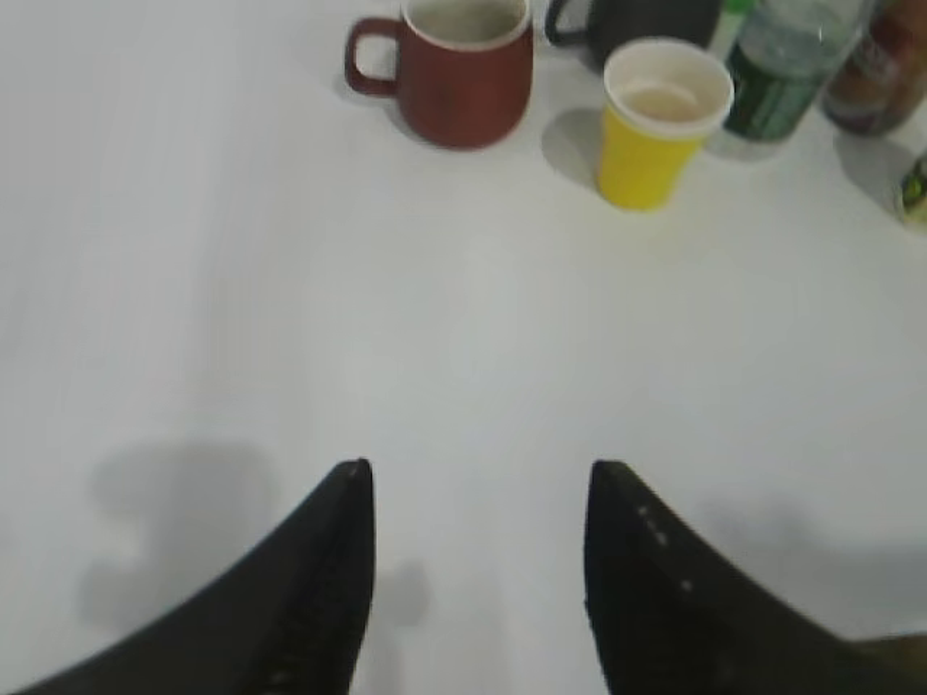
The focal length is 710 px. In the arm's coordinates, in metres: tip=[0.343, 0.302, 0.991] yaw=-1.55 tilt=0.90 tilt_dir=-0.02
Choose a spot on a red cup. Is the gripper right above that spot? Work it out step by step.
Red cup: at (465, 57)
Going straight down, the gripper lands at: (442, 663)
Gap right in the picture ≈ 0.004 m
Gap up in the picture ≈ 0.306 m
Picture right, in the arm's axes = (cos(yaw), sin(yaw)) = (cos(-1.55), sin(-1.55)) = (0.021, -1.000)
Picture up, in the arm's axes = (-sin(yaw), cos(yaw)) = (1.000, 0.021)
Move = gap right · picture right + gap up · picture up = 0.004 · (0.021, -1.000) + 0.306 · (1.000, 0.021) = (0.306, 0.002) m
Target = tip + move = (0.343, 0.302) + (0.306, 0.002) = (0.649, 0.304) m
Distance to move = √(0.306² + 0.002²) = 0.306 m
Lined up (within 0.02 m)? 0.306 ≥ 0.02, so no
